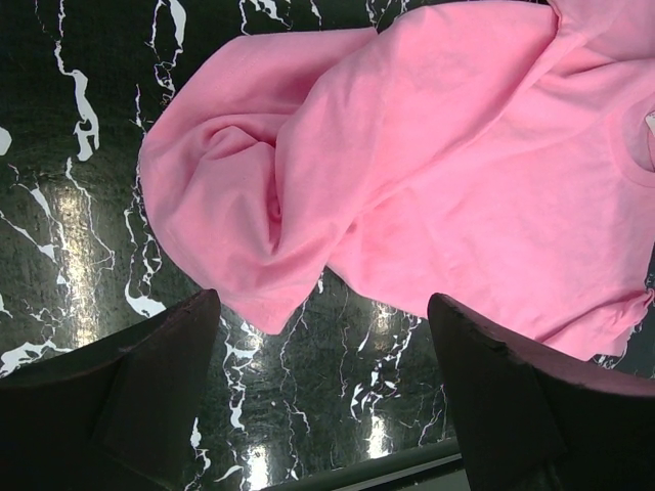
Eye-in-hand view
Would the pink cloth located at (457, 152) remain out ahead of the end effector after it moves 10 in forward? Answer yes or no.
no

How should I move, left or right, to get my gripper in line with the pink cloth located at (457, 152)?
right

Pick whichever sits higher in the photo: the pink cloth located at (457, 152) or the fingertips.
the pink cloth located at (457, 152)

